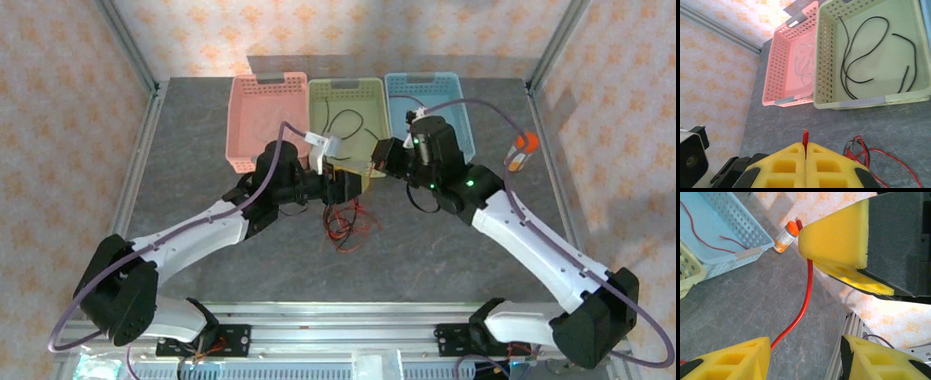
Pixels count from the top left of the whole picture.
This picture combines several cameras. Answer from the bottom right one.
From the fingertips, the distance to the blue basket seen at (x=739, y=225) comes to 0.429 metres.
